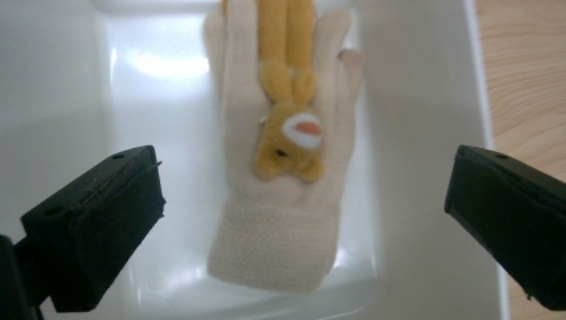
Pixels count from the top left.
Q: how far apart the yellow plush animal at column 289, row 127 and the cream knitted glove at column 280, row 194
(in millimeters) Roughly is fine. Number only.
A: 40
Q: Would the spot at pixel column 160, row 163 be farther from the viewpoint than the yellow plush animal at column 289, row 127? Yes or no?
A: Yes
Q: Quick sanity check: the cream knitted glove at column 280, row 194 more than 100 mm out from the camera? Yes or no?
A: Yes
